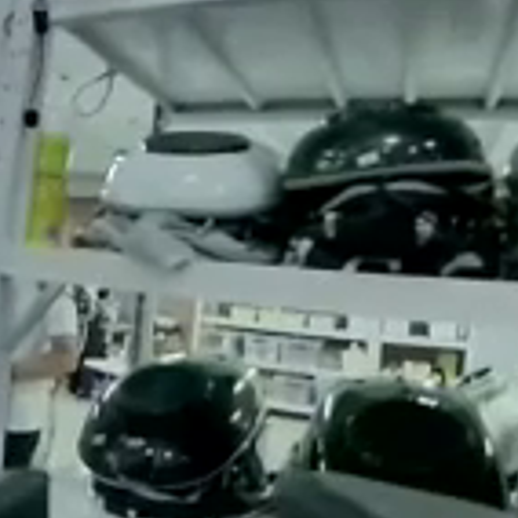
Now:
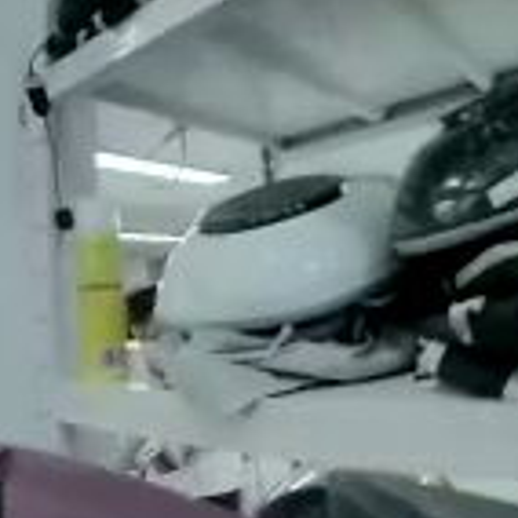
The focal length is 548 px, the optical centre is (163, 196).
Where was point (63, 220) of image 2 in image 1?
[30, 119]
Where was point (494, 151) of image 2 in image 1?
[361, 138]
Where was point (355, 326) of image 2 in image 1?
[247, 231]
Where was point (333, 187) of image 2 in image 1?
[244, 142]
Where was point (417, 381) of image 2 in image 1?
[285, 263]
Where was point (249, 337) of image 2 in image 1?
[184, 221]
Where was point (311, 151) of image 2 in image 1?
[196, 119]
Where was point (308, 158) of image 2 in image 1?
[191, 124]
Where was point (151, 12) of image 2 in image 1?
out of view
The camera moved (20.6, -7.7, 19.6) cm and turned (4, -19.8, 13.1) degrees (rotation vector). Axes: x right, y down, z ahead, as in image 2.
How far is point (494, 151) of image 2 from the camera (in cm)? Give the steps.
Match in image 1: (361, 138)
Lens distortion: too large to triangulate
Depth ≈ 35.3 cm
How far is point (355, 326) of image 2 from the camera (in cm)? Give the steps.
Match in image 1: (247, 231)
Lens distortion: too large to triangulate
Depth ≈ 48.7 cm
